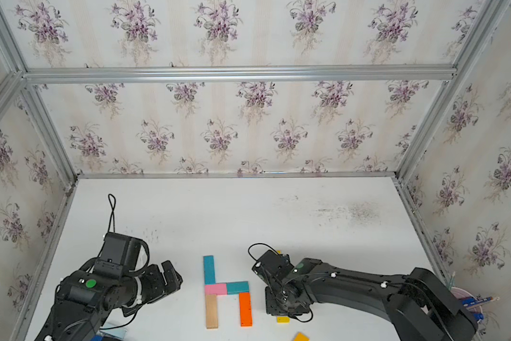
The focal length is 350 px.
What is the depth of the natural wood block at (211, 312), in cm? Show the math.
Endpoints: (211, 294), (211, 329)
True size ≈ 9.1 cm
Size in pixels = 329 - 294 = 35 px
Depth = focal length × true size / size in pixels = 350 × 9.1 / 35 = 91.0 cm
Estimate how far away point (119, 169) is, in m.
1.243
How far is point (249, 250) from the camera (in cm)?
78.3
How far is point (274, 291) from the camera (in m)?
0.836
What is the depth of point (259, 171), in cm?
127.1
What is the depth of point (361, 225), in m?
1.100
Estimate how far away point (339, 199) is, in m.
1.173
